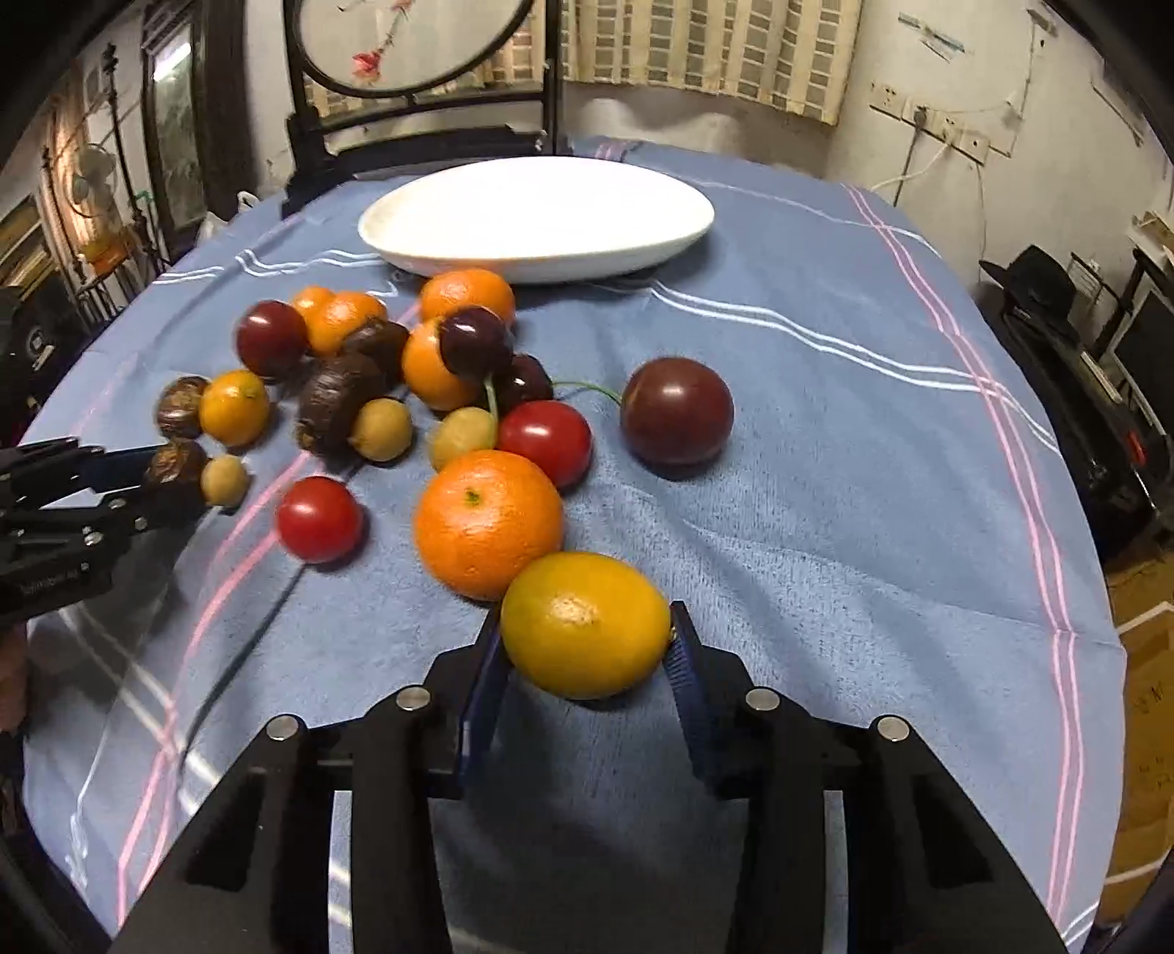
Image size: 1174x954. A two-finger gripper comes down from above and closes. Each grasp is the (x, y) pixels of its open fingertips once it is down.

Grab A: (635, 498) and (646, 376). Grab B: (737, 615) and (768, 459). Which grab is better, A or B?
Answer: A

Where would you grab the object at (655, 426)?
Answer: [[561, 401], [783, 455]]

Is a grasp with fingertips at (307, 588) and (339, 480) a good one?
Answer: Yes

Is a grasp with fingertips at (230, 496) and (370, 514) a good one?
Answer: No

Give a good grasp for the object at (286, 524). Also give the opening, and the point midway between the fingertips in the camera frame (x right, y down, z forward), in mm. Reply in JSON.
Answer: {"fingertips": [[273, 580], [379, 484]], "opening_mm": 53, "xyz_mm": [-92, 11, 138]}

